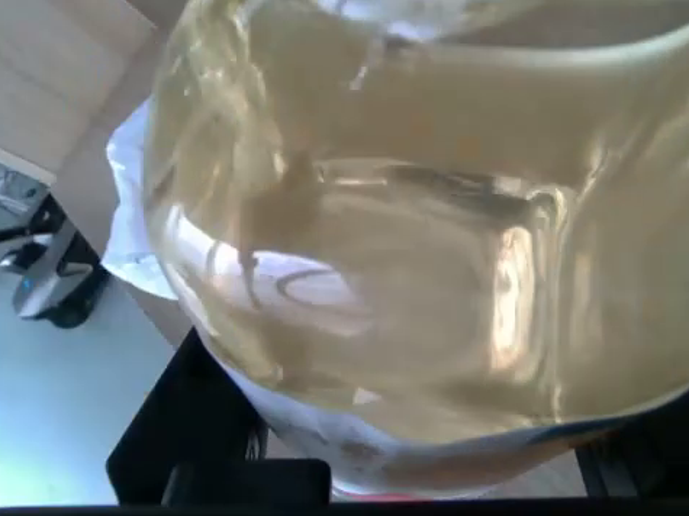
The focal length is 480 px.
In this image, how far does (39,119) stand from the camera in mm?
773

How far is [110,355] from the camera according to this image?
1770 mm

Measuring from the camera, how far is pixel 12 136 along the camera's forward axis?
0.762 metres

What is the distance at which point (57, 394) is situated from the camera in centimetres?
185.2

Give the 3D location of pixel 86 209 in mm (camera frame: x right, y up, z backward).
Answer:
(-381, 73, -714)

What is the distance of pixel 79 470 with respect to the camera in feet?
5.282

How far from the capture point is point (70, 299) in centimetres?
196.4

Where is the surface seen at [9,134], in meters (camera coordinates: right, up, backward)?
(-0.525, 0.195, -0.759)

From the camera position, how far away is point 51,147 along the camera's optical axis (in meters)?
0.799

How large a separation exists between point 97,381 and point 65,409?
0.577 feet

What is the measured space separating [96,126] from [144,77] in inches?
4.79

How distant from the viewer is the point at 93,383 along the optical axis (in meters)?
1.754

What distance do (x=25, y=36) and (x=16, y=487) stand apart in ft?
5.602

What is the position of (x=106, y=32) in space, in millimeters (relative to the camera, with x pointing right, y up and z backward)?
(-382, 364, -771)

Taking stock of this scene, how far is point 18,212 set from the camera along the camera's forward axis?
2163 millimetres

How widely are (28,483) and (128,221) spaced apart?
174.9 centimetres

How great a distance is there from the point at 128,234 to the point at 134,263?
5.0 centimetres
